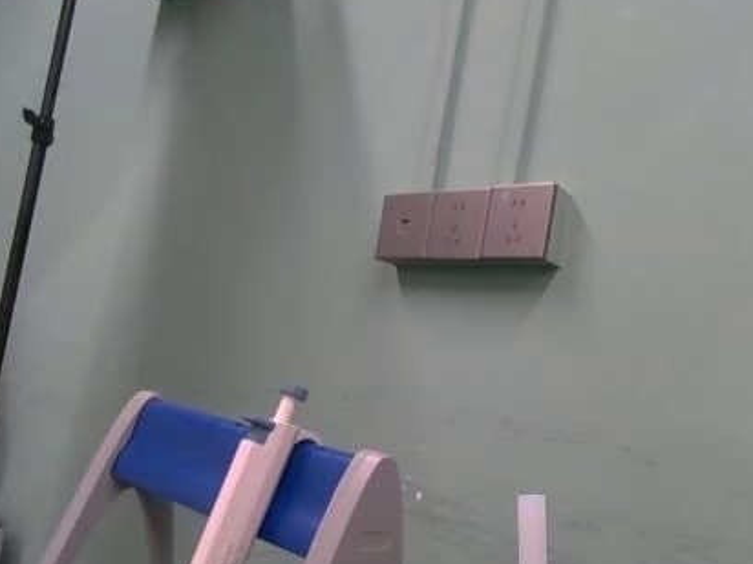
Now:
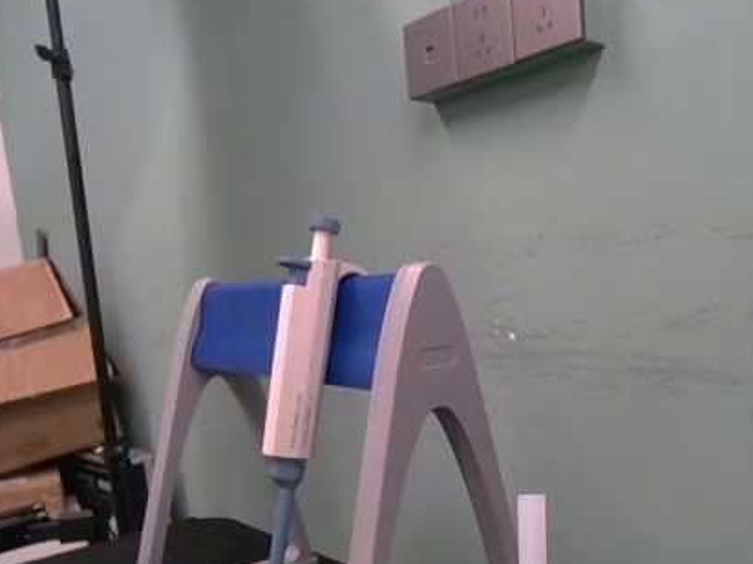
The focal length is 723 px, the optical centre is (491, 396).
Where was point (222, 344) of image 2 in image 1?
[151, 463]
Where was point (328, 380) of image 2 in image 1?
[260, 535]
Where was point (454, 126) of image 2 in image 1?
[410, 293]
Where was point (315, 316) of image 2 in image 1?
[265, 475]
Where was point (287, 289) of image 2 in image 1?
[245, 444]
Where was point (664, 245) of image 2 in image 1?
[577, 451]
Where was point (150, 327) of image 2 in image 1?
[38, 385]
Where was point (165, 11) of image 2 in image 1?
[155, 101]
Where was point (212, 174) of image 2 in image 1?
[156, 259]
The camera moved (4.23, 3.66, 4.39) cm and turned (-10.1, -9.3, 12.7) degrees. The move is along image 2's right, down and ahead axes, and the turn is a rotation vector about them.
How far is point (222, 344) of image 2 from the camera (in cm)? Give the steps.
Same point in image 1: (151, 463)
Lens distortion: small
Corrected for the turn = (151, 463) rotated by (10.1, 9.3, -12.7) degrees = (294, 392)
Shift in x = 294 - 222 = 72 px
Pixels from centre = 294 - 491 = -197 px
Depth = (focal length · move right - pixels from centre · move ahead) / shift = (723 · 4.23 - (-197) · 4.39) / 72 = (3058.29 - (-864.83)) / 72 = 3923.12 / 72 = 54.5 cm
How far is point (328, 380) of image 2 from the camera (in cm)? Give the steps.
Same point in image 1: (260, 535)
Lens distortion: small
Corrected for the turn = (260, 535) rotated by (10.1, 9.3, -12.7) degrees = (407, 436)
Shift in x = 407 - 328 = 79 px
Pixels from centre = 407 - 491 = -84 px
Depth = (focal length · move right - pixels from centre · move ahead) / shift = (723 · 4.23 - (-84) · 4.39) / 79 = (3058.29 - (-368.76)) / 79 = 3427.05 / 79 = 43.4 cm
